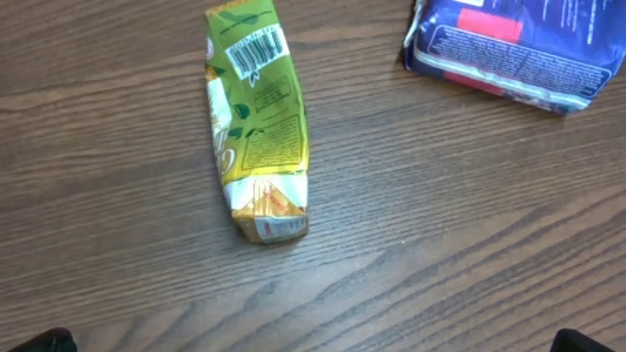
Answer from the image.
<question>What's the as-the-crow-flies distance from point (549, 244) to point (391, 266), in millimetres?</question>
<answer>That's roughly 103 mm.</answer>
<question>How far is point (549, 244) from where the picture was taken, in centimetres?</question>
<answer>The camera is 28.2 cm from point (549, 244).</answer>
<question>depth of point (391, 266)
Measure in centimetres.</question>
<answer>I'd say 27.0 cm.</answer>
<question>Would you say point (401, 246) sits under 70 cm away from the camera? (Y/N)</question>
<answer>Y.</answer>
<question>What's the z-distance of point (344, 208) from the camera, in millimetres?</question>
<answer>The depth is 280 mm.</answer>
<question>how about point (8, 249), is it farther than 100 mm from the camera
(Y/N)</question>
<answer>Y.</answer>
